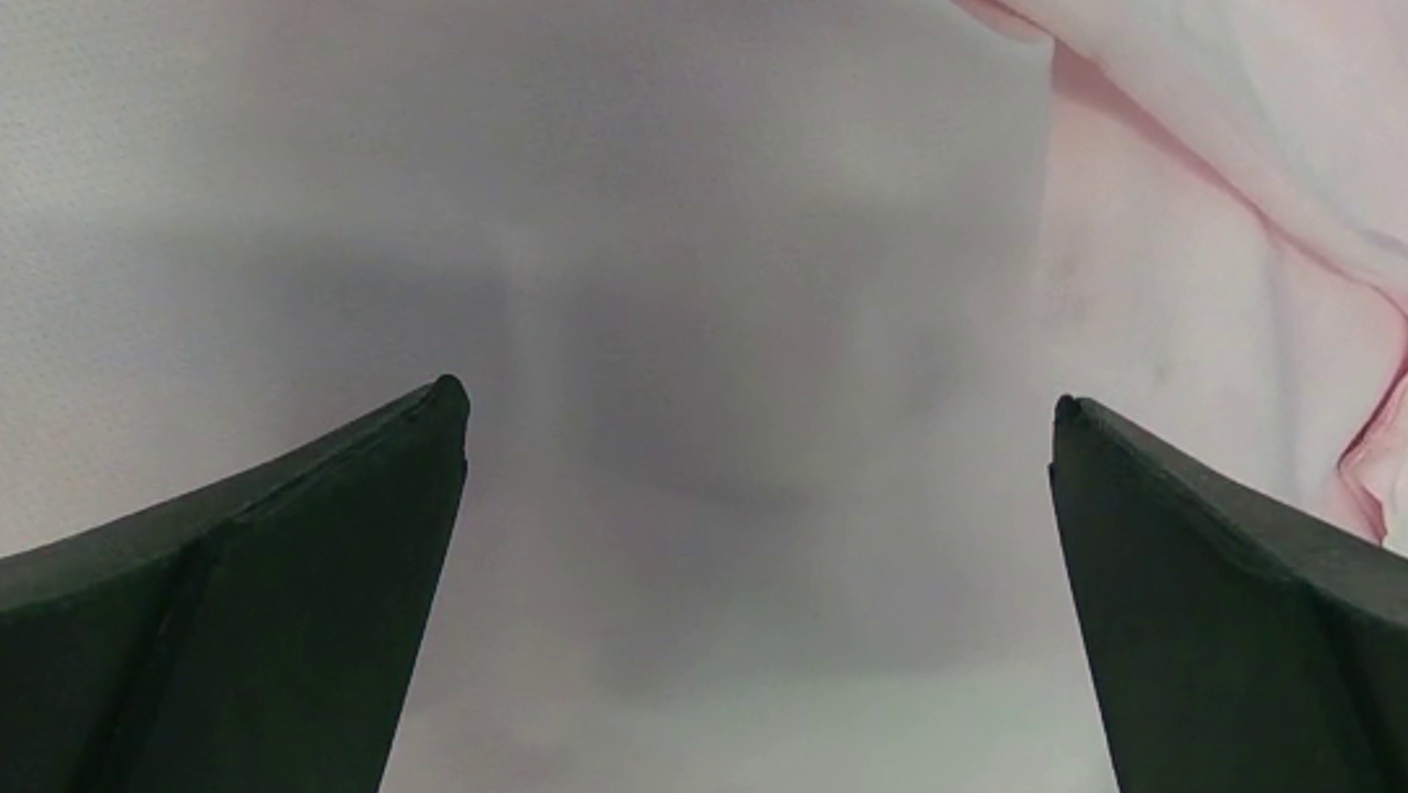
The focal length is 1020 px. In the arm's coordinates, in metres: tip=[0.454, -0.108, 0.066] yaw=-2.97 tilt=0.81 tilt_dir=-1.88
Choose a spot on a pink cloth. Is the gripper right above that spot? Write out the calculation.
Pink cloth: pixel (791, 71)
Spot straight below the gripper: (652, 340)
Gap right in the image ≈ 0.027 m
Gap up in the image ≈ 0.050 m
Image right, in the arm's axes = (cos(yaw), sin(yaw)) = (cos(-2.97), sin(-2.97)) = (-0.985, -0.171)
Image up, in the arm's axes = (-sin(yaw), cos(yaw)) = (0.171, -0.985)
Move = gap right · image right + gap up · image up = 0.027 · (-0.985, -0.171) + 0.050 · (0.171, -0.985) = (-0.018, -0.054) m
Goal = tip + move = (0.454, -0.108) + (-0.018, -0.054) = (0.436, -0.162) m
Distance to move = √((-0.018)² + (-0.054)²) = 0.057 m
Lined up (within 0.02 m)? 0.057 ≥ 0.02, so no
